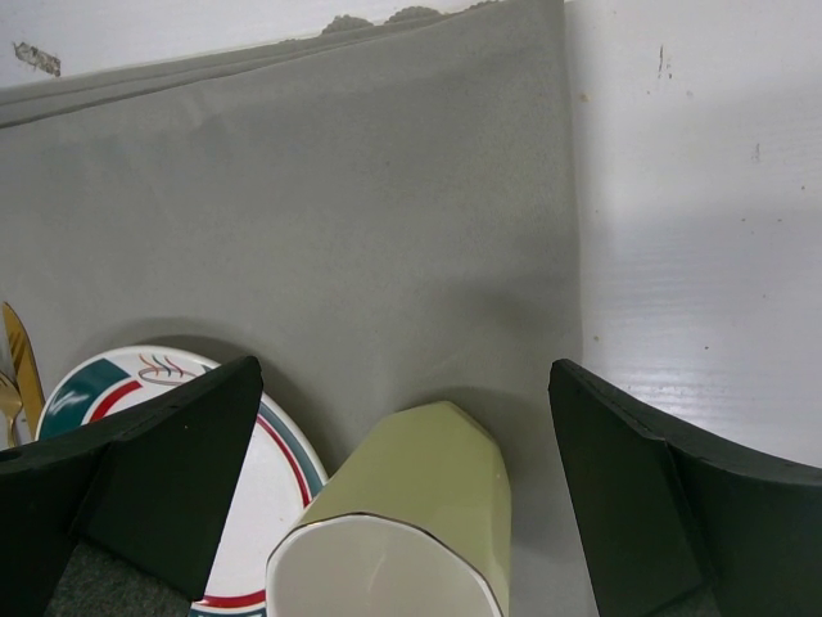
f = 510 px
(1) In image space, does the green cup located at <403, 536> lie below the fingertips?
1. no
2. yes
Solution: 2
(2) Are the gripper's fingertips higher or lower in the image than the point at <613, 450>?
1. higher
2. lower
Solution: 1
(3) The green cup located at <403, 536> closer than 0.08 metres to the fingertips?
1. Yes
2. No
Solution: 1
